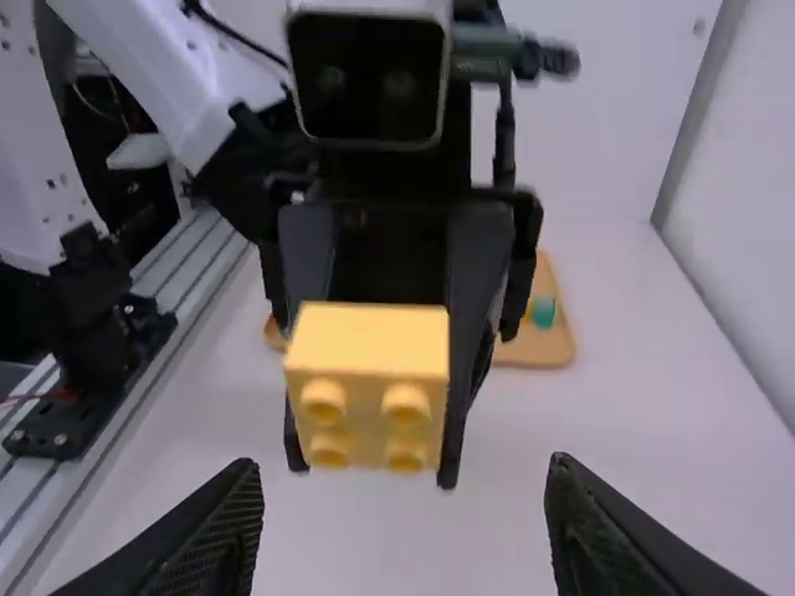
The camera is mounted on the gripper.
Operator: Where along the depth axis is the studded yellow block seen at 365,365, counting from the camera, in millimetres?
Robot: Roughly 92 millimetres.
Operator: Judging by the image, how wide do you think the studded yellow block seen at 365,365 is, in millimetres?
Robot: Around 31 millimetres across.
